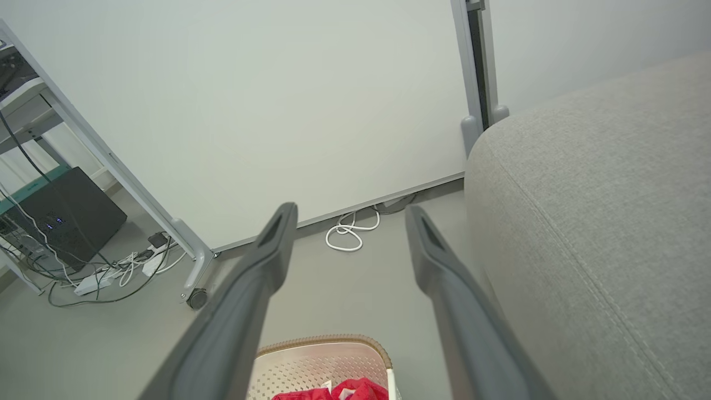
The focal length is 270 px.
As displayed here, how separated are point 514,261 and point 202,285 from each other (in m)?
0.973

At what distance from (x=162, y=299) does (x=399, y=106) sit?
41.54 inches

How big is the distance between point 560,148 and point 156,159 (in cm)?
92.5

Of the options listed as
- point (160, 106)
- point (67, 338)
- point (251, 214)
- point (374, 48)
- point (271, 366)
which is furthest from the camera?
point (67, 338)

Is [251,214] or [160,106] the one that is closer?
[160,106]

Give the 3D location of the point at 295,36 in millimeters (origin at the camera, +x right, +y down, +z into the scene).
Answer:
(-126, -356, 592)

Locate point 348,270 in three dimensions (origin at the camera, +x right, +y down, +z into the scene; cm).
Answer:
(-1.2, 20.3, 76.3)

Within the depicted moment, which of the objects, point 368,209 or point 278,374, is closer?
point 278,374

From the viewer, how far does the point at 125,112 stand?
685 millimetres

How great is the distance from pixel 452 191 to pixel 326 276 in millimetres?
471

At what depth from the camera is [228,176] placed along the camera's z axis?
0.798m

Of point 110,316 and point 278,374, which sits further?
point 110,316

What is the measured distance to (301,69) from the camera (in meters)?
0.631

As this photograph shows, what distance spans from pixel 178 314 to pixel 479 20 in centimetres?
119.0

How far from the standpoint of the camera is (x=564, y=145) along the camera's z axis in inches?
11.88

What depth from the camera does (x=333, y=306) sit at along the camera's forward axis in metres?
0.686

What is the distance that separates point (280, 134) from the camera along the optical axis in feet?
2.368

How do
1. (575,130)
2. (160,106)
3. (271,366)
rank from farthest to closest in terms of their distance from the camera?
(160,106) → (271,366) → (575,130)

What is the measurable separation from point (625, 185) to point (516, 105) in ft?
1.755

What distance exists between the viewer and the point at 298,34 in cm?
58.9

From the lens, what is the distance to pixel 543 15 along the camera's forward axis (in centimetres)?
56.0

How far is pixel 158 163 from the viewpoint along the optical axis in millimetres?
772

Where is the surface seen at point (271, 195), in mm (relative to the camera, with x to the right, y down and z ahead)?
(-251, -9, 836)
